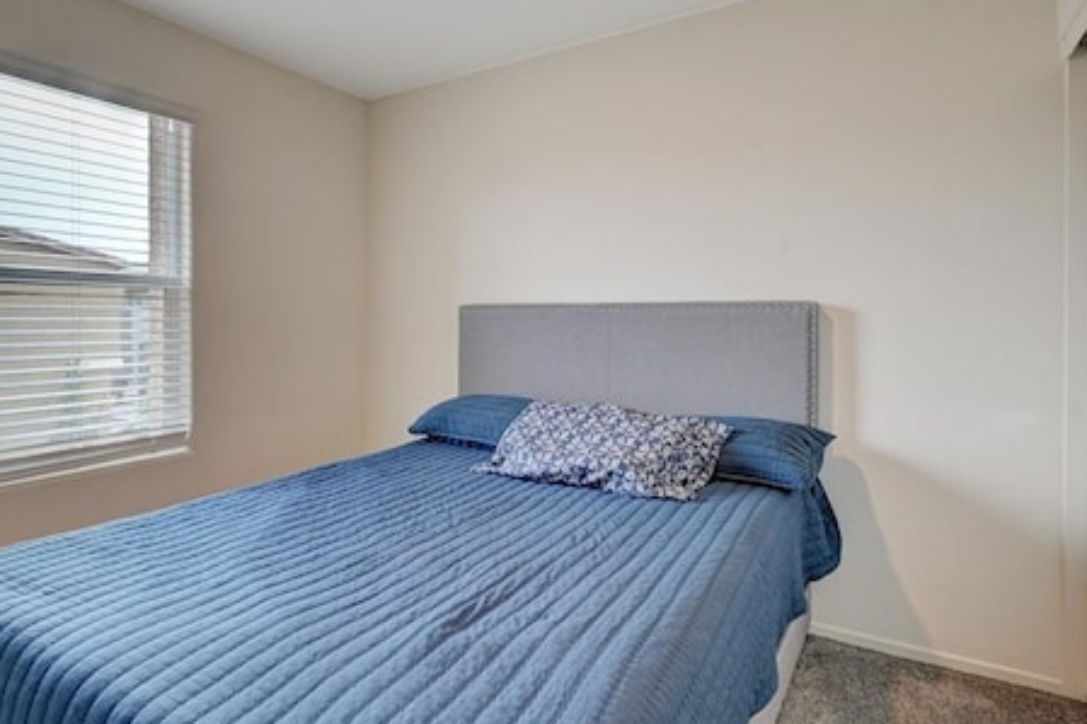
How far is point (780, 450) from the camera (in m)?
1.974
